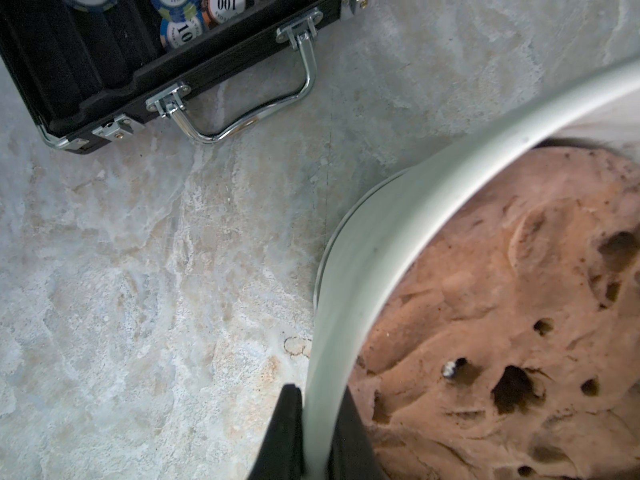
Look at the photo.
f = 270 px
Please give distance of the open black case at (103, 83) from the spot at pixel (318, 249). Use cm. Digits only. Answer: 20.5
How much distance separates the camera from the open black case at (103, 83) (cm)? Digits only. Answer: 20.4
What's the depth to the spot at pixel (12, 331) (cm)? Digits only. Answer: 24.9
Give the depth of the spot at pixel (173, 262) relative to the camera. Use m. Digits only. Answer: 0.236
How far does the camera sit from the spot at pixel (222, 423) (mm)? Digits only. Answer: 252
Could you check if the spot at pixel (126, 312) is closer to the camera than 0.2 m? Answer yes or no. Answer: No.
